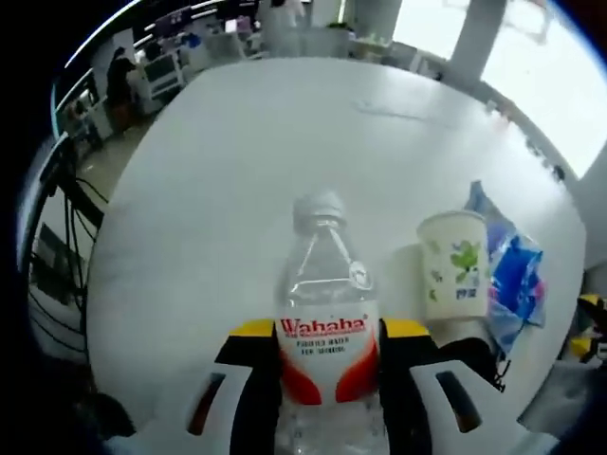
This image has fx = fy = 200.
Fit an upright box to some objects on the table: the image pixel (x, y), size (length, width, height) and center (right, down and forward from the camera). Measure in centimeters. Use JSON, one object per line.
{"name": "white paper cup", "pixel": [455, 268], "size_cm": [8.1, 5.7, 6.6], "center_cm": [11.7, 3.8, 13.0]}

